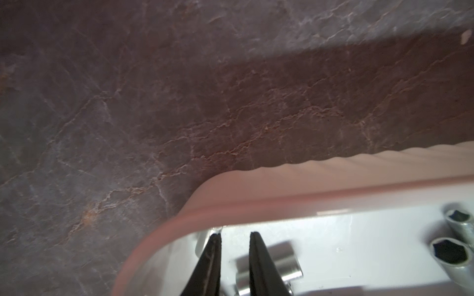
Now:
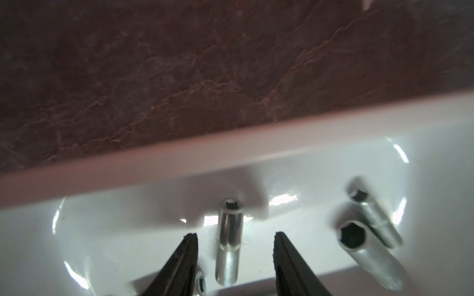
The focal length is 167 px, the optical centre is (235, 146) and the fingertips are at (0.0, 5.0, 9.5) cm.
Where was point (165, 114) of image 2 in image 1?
[276, 133]
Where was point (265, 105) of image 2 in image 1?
[361, 126]
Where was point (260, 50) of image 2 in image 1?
[362, 81]
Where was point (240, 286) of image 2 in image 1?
[330, 288]
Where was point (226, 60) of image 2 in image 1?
[331, 89]
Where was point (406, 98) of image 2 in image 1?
out of view
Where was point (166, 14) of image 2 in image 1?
[288, 55]
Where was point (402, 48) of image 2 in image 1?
out of view
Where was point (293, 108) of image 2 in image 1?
[386, 129]
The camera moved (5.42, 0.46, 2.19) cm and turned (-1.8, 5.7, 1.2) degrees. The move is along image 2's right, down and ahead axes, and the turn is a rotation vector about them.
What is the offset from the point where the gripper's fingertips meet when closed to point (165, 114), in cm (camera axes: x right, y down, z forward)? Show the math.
In image 1: (276, 133)
Lens distortion: small
Corrected for the turn = (276, 133) rotated by (1.8, -5.7, -1.2) degrees = (259, 127)
Shift in x = 259 − 165 = 94 px
Pixels from centre = 259 − 235 = 24 px
Depth = (focal length × move right − pixels from centre × move ahead) ÷ shift = (167 × 5.42 − 24 × 2.19) ÷ 94 = (905.14 − 52.56) ÷ 94 = 852.58 ÷ 94 = 9.1 cm
Right of the camera = (x − centre x) × depth ÷ focal length = (165 − 235) × 9.1 ÷ 167 = -3.8 cm
Down from the camera = (y − centre y) × depth ÷ focal length = (114 − 146) × 9.1 ÷ 167 = -1.7 cm
From the fingertips = (right, down, depth) − fingertips = (-3.8, -1.7, 9.1) − (0.0, 5.0, 9.5) = (-3.8, -6.7, -0.4) cm
Between the fingers? no
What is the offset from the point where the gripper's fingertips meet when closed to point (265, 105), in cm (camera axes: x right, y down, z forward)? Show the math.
In image 1: (361, 126)
Lens distortion: small
Corrected for the turn = (361, 126) rotated by (1.8, -5.7, -1.2) degrees = (337, 120)
Shift in x = 337 − 265 = 72 px
Pixels from centre = 337 − 235 = 102 px
Depth = (focal length × move right − pixels from centre × move ahead) ÷ shift = (167 × 5.42 − 102 × 2.19) ÷ 72 = (905.14 − 223.38) ÷ 72 = 681.76 ÷ 72 = 9.5 cm
Right of the camera = (x − centre x) × depth ÷ focal length = (265 − 235) × 9.5 ÷ 167 = 1.7 cm
Down from the camera = (y − centre y) × depth ÷ focal length = (105 − 146) × 9.5 ÷ 167 = -2.3 cm
From the fingertips = (right, down, depth) − fingertips = (1.7, -2.3, 9.5) − (0.0, 5.0, 9.5) = (1.7, -7.3, 0.0) cm
Between the fingers? no
